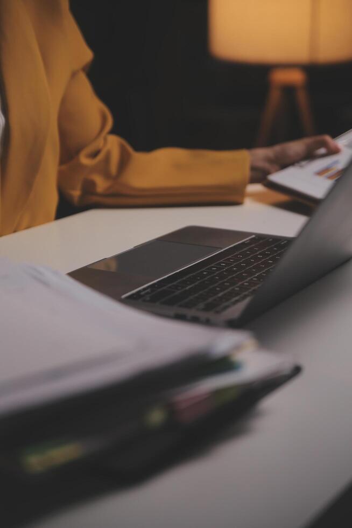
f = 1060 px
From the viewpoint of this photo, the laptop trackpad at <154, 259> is 124.7cm away.
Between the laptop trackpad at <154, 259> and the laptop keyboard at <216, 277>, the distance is 12.0cm.
